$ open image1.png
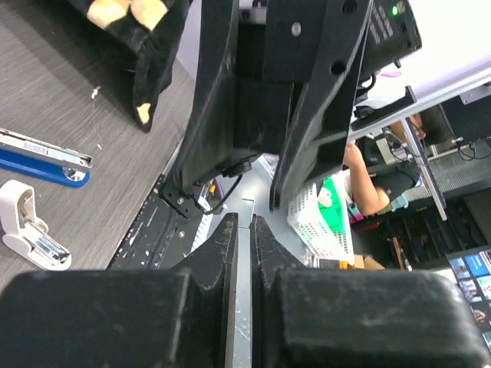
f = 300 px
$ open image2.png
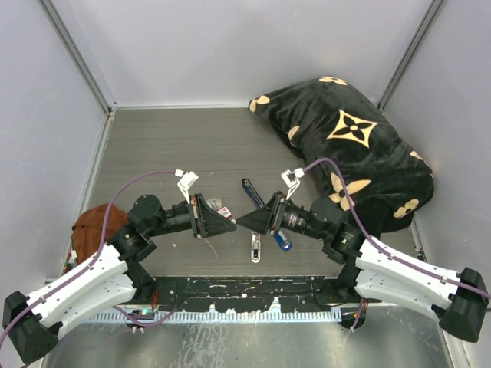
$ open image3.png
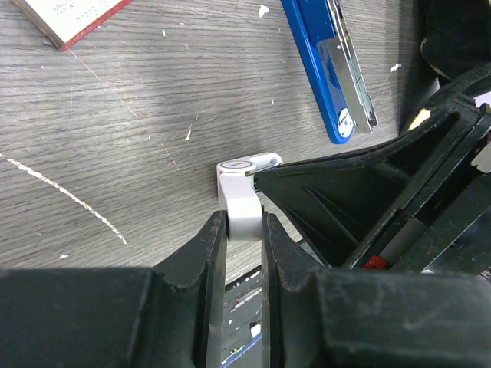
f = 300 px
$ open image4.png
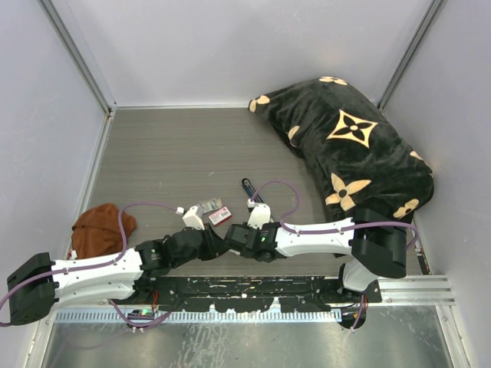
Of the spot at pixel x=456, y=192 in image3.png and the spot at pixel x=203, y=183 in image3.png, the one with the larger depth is the spot at pixel x=203, y=183 in image3.png.
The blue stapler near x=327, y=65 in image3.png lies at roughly 25 cm from the camera.
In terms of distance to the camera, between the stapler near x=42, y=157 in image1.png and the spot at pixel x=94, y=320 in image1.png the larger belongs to the stapler near x=42, y=157 in image1.png.
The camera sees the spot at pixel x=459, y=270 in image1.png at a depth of 328 cm.
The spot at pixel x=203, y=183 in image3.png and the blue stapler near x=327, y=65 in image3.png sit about 14 cm from each other.
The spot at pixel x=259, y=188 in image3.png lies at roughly 20 cm from the camera.
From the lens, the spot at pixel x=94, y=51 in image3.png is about 14 cm away.
